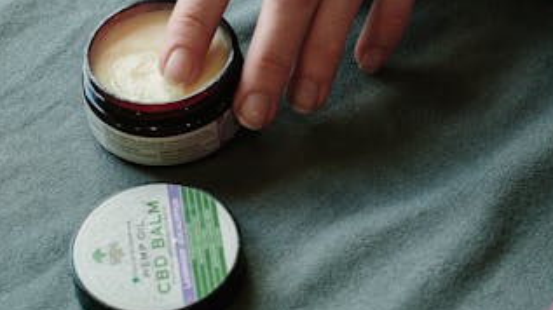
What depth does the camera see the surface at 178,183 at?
79.6 cm
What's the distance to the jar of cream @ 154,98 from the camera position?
78.5 cm
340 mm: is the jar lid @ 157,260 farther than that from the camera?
yes
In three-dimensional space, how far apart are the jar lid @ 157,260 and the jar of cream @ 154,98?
7.1 cm
